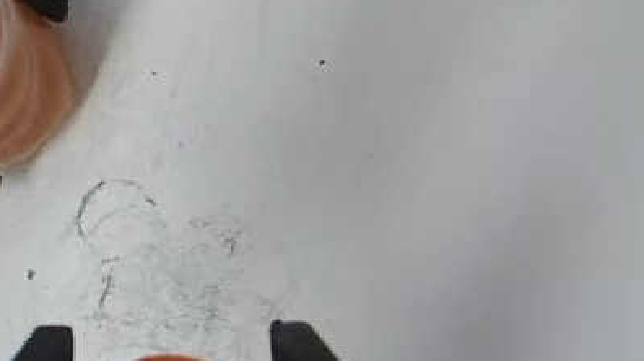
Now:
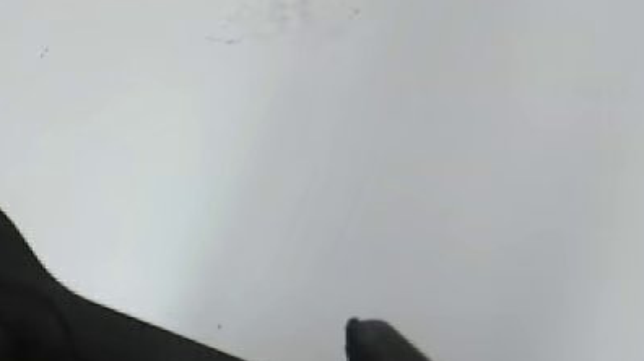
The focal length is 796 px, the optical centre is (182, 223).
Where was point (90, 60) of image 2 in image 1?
out of view
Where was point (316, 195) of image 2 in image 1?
out of view
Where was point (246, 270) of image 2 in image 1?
out of view
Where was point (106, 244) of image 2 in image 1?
out of view
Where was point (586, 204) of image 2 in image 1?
out of view
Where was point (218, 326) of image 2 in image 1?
out of view
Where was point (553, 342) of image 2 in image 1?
out of view
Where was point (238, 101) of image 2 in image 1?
out of view
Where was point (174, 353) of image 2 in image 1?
out of view
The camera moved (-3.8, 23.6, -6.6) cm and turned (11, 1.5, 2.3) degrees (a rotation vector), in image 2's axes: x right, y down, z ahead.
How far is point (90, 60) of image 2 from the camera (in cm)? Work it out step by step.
In image 1: out of view, so can't triangulate
Estimated depth ≈ 33.7 cm
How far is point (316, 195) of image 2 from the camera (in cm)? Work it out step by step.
In image 1: out of view, so can't triangulate
Estimated depth ≈ 32.4 cm
